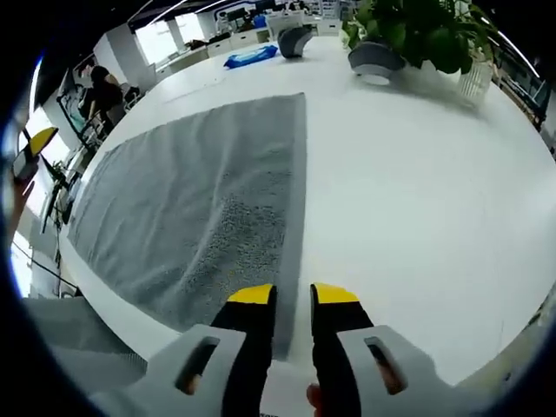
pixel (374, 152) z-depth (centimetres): 17.9
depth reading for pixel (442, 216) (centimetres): 12.8
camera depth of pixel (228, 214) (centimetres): 16.7
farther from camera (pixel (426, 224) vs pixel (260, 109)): pixel (260, 109)
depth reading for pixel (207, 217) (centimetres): 16.9
